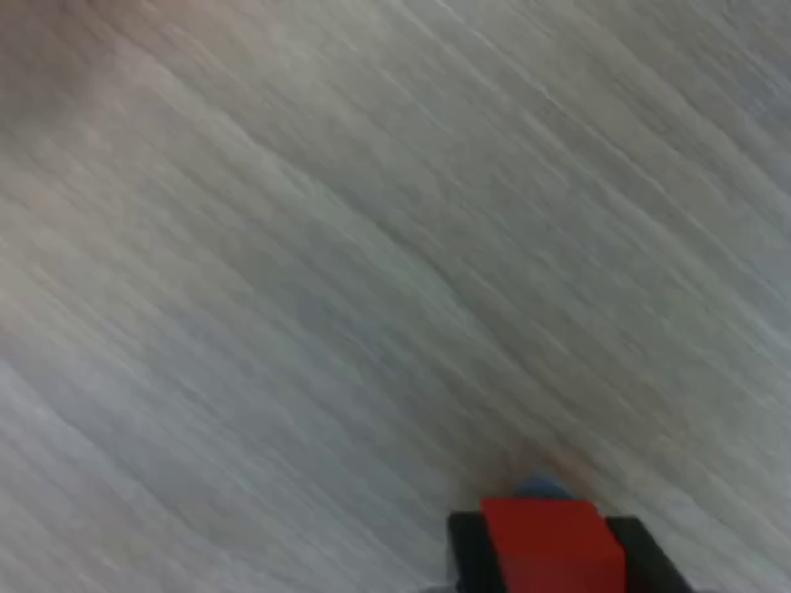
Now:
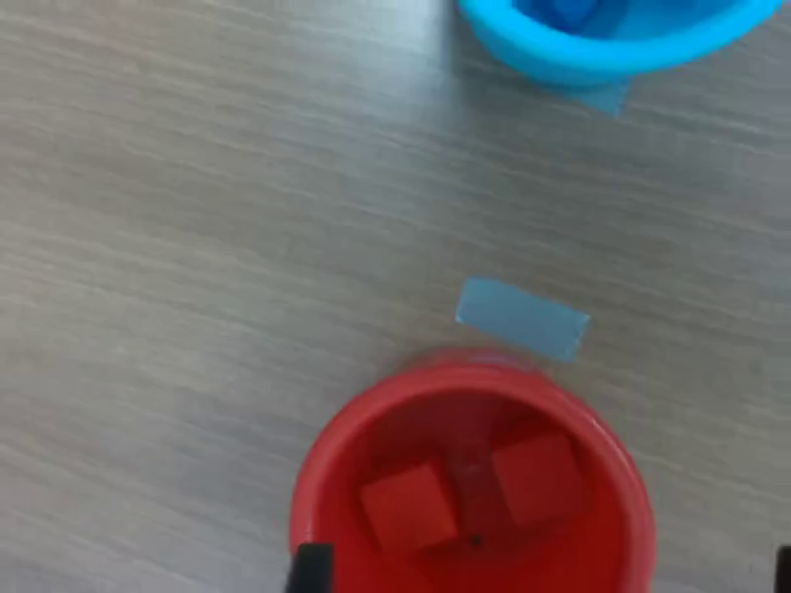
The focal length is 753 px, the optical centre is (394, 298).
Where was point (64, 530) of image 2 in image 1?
out of view
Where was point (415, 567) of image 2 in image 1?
out of view
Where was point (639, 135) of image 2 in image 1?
out of view
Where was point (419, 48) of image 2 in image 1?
out of view
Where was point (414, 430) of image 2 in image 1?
out of view
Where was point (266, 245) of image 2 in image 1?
out of view
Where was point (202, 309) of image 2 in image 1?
out of view
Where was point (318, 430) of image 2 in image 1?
out of view
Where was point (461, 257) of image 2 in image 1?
out of view
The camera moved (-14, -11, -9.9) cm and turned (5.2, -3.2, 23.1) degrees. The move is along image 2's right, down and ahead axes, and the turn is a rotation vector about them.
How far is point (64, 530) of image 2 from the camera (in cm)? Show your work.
Match in image 1: out of view, so can't triangulate
Depth ≈ 29.2 cm
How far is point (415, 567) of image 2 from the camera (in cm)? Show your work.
Match in image 1: out of view, so can't triangulate
Depth ≈ 26.0 cm
